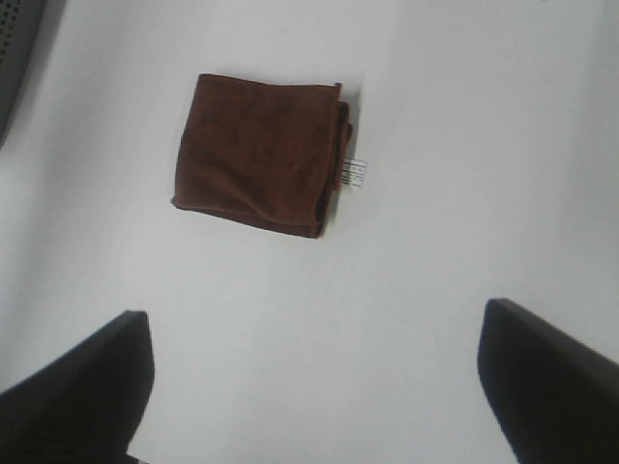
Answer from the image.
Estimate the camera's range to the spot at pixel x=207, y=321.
47.0 centimetres

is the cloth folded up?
yes, it's folded

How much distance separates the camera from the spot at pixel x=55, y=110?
56.2 centimetres

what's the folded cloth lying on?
a pale, flat surface

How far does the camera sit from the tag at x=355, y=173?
43.6 centimetres

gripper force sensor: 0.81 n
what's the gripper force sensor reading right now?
the gripper force sensor reads 0.81 n.

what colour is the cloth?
dark brown

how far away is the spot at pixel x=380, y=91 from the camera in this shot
43.8 centimetres

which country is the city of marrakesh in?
marrakesh is in morocco.

